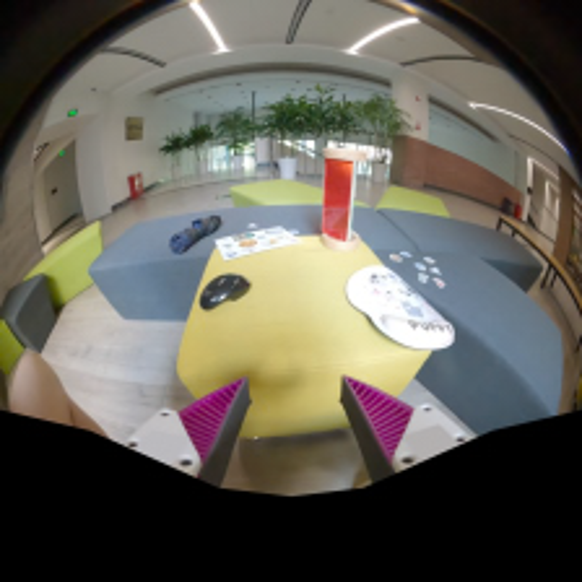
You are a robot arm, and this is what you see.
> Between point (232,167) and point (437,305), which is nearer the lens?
Point (437,305).
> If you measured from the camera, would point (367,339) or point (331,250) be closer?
Point (367,339).
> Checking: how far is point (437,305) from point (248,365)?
44.5 centimetres.
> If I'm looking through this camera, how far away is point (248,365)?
28.9 centimetres.
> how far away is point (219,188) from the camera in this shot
359.9 centimetres.
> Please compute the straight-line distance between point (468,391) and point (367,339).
45.3 centimetres.
